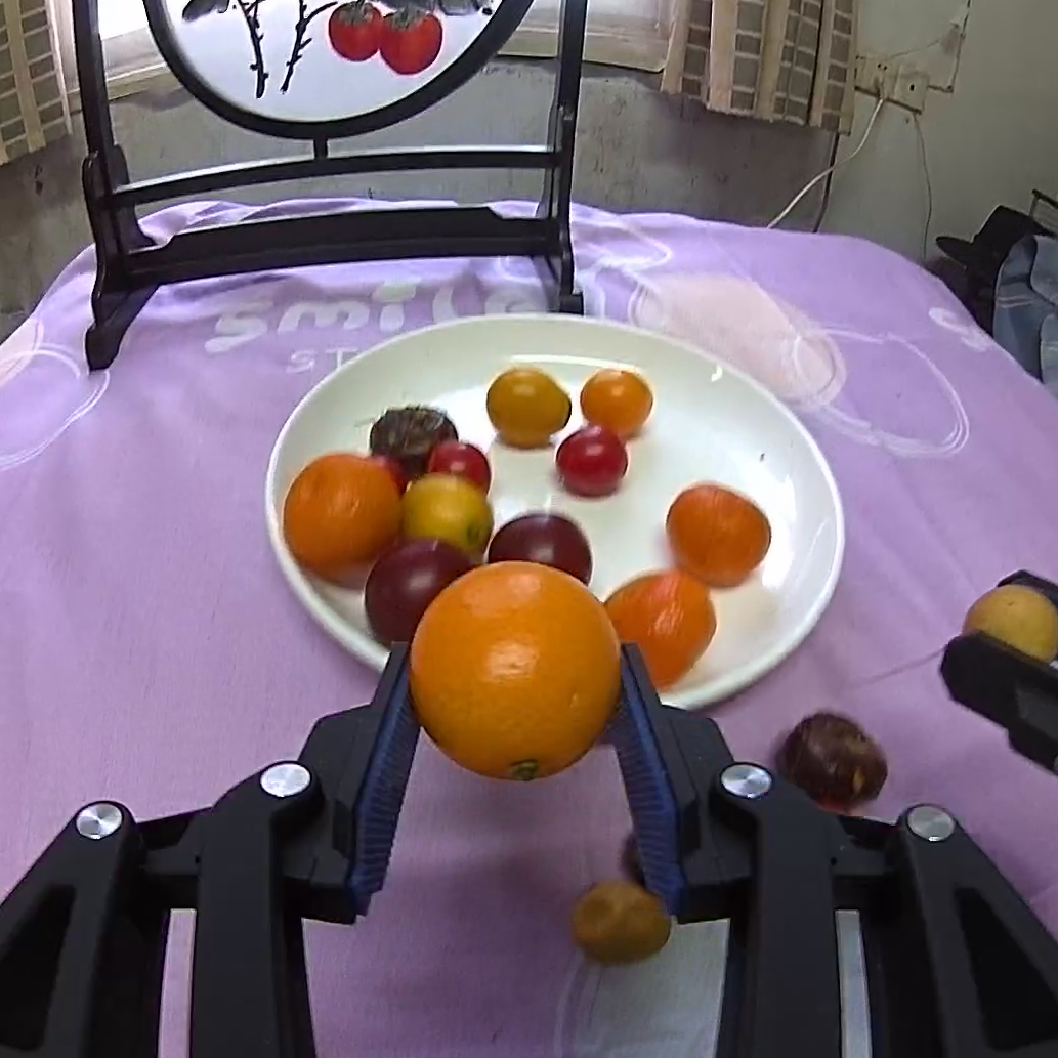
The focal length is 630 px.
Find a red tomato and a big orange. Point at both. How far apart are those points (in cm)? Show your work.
Red tomato: pixel (593, 459), depth: about 27.9 cm
Big orange: pixel (513, 658), depth: about 9.6 cm
Gap across the image: about 5.8 cm
Depth gap = 27.9 - 9.6 = 18.3 cm
Total distance = sqrt(gap across the image^2 + depth gap^2) = sqrt(5.8^2 + 18.3^2) = 19.2 cm
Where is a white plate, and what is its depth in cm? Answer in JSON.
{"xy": [718, 427], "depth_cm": 32.6}
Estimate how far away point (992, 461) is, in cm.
33.6
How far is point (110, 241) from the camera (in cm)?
36.6
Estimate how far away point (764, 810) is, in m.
0.070
